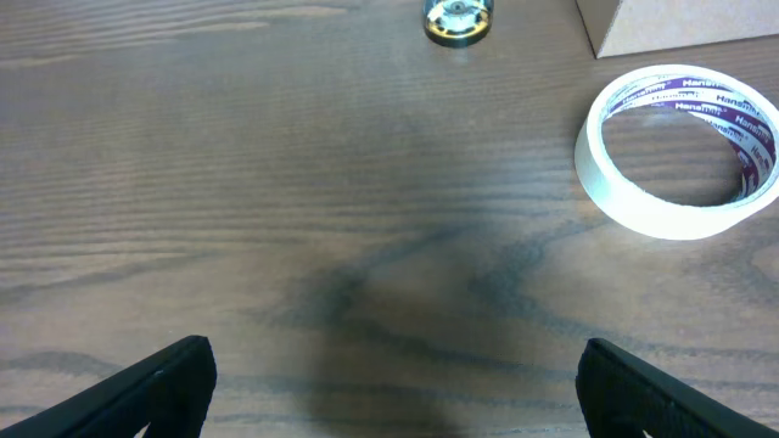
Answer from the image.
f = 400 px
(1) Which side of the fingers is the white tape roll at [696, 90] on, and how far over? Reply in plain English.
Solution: The sideways correction needed to align the end effector with the white tape roll at [696, 90] is 16.1 cm right.
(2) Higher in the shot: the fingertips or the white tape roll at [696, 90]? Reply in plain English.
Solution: In the shot, the white tape roll at [696, 90] appears higher than the fingertips.
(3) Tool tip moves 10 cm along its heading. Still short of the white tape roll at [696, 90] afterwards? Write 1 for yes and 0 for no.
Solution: 1
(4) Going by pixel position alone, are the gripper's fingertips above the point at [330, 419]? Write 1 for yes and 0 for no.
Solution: 1.
